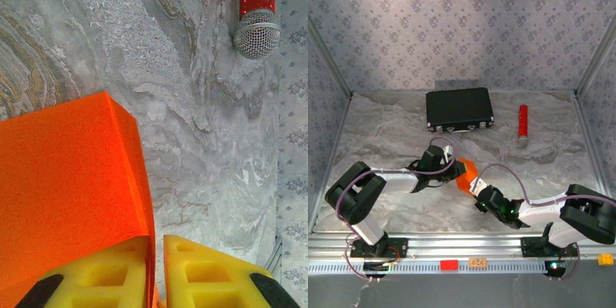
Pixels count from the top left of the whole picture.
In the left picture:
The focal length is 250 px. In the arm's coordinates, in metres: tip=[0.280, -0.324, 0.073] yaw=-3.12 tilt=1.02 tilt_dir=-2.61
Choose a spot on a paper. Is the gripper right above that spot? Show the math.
Paper: pixel (46, 199)
Spot straight below the gripper: (89, 230)
Offset right in the picture ≈ -0.017 m
Offset up in the picture ≈ 0.016 m
Picture right, in the arm's axes = (cos(yaw), sin(yaw)) = (cos(-3.12), sin(-3.12)) = (-1.000, -0.022)
Picture up, in the arm's axes = (-sin(yaw), cos(yaw)) = (0.022, -1.000)
Move = offset right * picture right + offset up * picture up = -0.017 * (-1.000, -0.022) + 0.016 * (0.022, -1.000) = (0.017, -0.016) m
New position = tip + move = (0.280, -0.324) + (0.017, -0.016) = (0.297, -0.340) m
Distance to move = sqrt(0.017^2 + (-0.016)^2) = 0.023 m
Lined up (within 0.02 m)? 0.023 >= 0.02, so no
